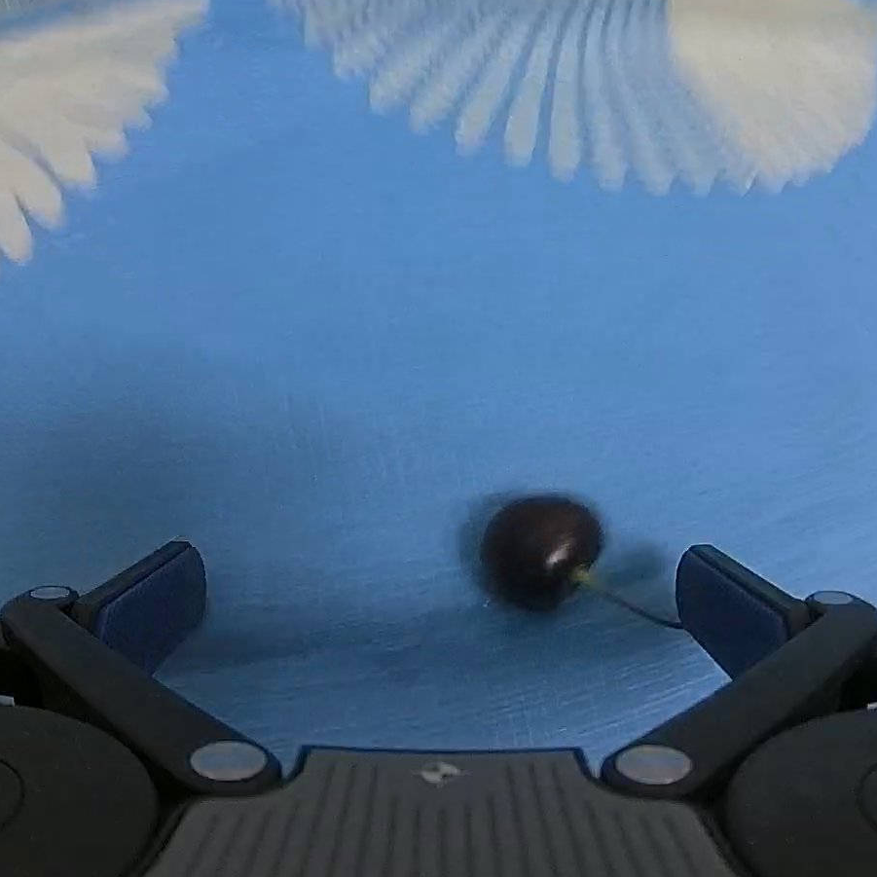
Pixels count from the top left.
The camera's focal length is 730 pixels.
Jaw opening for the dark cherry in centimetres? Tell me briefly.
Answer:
2.1cm or so.
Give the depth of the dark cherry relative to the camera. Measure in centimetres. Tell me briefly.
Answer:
Approximately 14.3cm.
